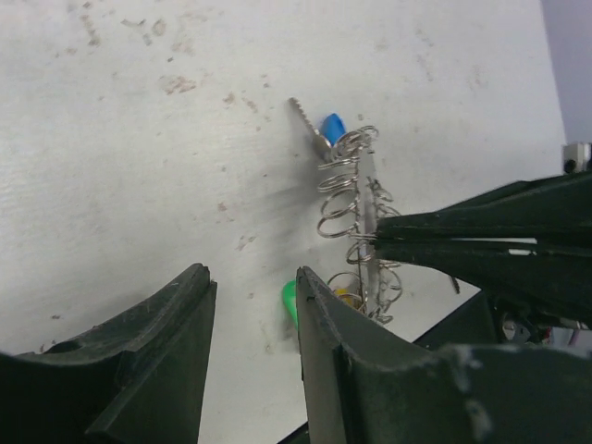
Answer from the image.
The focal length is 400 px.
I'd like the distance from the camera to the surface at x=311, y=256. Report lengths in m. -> About 0.28 m.
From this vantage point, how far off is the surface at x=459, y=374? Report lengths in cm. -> The surface at x=459, y=374 sits about 3 cm away.
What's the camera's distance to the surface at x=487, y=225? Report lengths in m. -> Maybe 0.15 m.
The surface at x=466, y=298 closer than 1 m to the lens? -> yes
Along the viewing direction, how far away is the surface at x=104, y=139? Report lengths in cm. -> I'd say 20 cm.
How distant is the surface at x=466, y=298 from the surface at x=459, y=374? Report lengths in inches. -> Close to 16 in.
